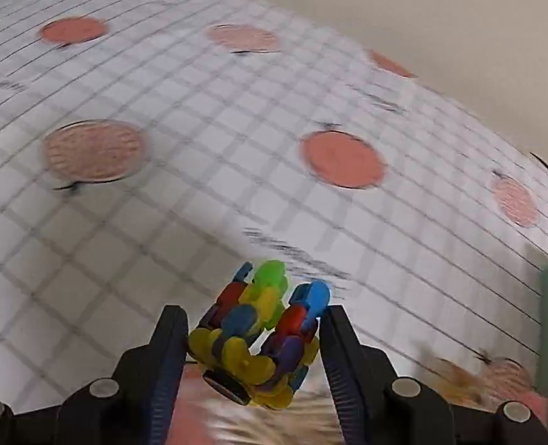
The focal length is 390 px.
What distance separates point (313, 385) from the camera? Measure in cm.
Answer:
Approximately 17.2 cm.
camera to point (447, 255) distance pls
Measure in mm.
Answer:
Approximately 265 mm.
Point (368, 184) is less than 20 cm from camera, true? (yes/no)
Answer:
No.
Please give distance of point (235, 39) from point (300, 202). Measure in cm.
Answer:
Approximately 21.2 cm.
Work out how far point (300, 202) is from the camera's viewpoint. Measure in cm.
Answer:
Approximately 25.5 cm.
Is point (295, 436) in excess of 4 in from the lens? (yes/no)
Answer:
Yes.
